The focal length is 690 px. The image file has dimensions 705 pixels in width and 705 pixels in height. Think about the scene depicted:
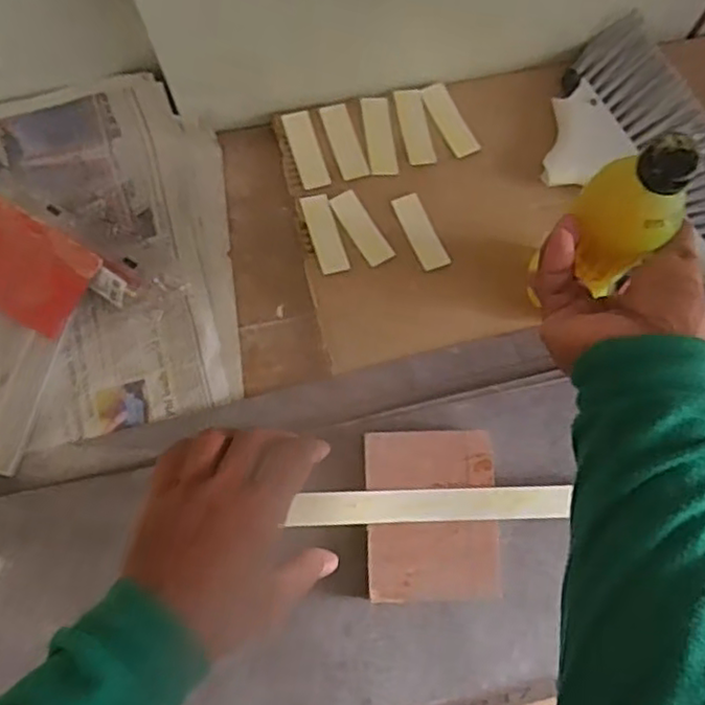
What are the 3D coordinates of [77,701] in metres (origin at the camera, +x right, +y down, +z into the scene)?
(-0.126, 0.160, 0.316)

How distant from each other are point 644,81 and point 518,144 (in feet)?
0.377

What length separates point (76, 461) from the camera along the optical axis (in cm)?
52.9

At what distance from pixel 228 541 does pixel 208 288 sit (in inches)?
9.56

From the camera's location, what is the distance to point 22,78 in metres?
0.524

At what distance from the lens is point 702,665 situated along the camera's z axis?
0.895ft

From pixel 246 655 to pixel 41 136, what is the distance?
17.33 inches

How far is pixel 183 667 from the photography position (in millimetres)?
348

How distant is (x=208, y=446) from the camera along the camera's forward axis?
42.4 cm

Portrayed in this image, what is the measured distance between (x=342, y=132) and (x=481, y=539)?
34.4cm

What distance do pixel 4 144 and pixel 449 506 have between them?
0.459 meters

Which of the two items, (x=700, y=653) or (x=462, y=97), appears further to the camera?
(x=462, y=97)

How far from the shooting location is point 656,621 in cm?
29.0

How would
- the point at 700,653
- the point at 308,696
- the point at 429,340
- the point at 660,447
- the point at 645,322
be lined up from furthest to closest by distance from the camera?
the point at 429,340 > the point at 308,696 > the point at 645,322 > the point at 660,447 > the point at 700,653

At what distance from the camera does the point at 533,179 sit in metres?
0.578

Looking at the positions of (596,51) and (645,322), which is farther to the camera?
(596,51)

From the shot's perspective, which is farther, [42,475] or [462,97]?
[462,97]

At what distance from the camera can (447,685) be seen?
0.492 meters

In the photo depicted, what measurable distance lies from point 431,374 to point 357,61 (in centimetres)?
26.7

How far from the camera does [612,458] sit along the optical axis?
13.46 inches

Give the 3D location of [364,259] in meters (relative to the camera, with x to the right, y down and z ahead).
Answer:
(0.010, -0.075, 0.560)

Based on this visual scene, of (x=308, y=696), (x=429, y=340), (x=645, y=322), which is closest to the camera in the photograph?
(x=645, y=322)

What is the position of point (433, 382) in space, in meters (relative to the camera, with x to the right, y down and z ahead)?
(0.064, 0.023, 0.543)
